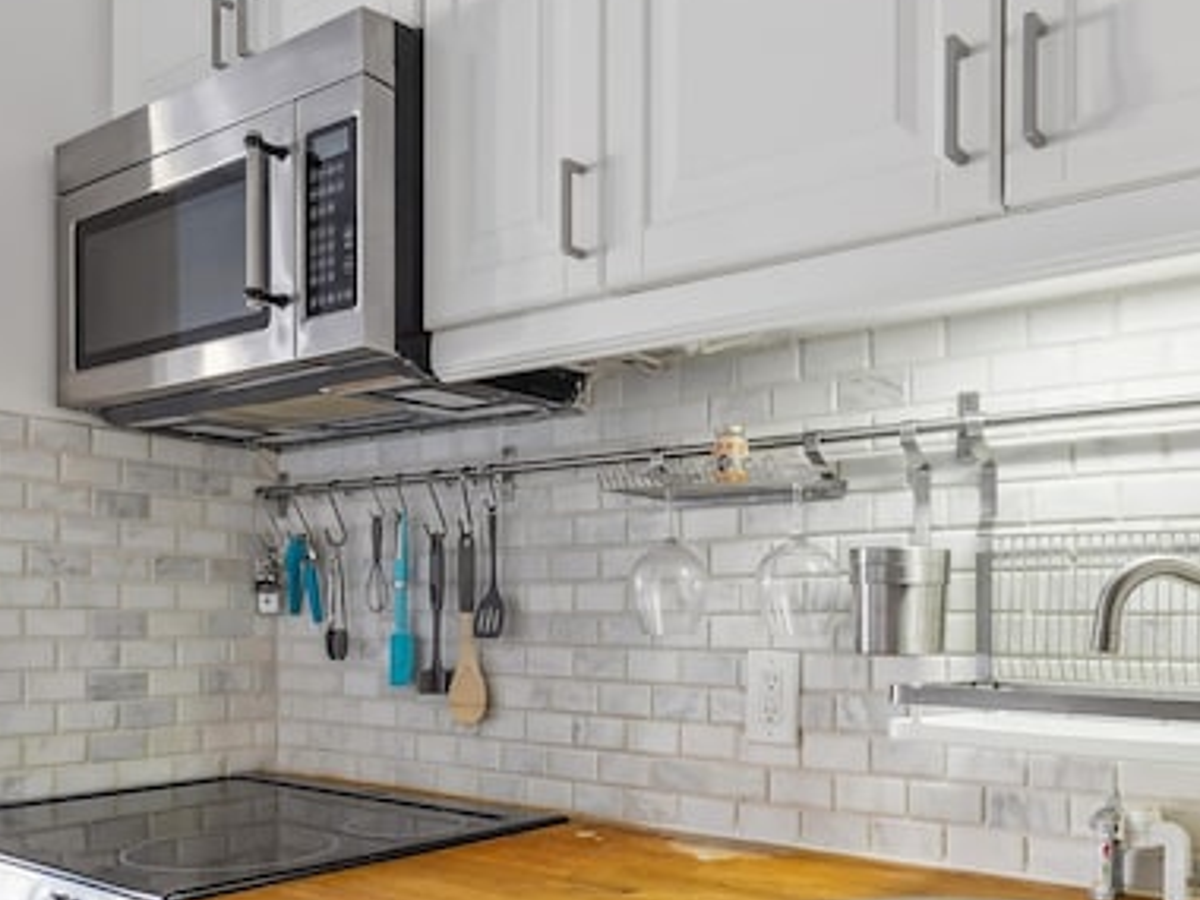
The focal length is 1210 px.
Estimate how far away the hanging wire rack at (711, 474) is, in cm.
174.7
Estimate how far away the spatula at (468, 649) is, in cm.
214.5
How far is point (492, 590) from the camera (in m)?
2.13
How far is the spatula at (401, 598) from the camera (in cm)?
221.9
